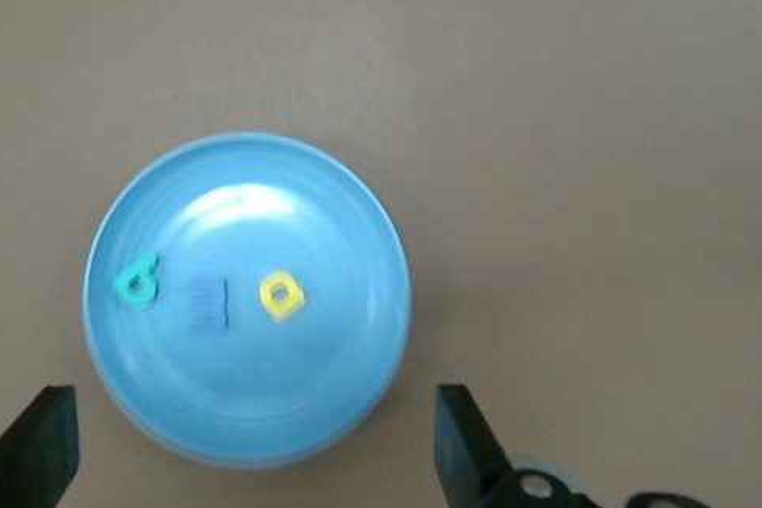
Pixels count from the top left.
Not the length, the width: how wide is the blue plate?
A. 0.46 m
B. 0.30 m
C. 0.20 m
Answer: C
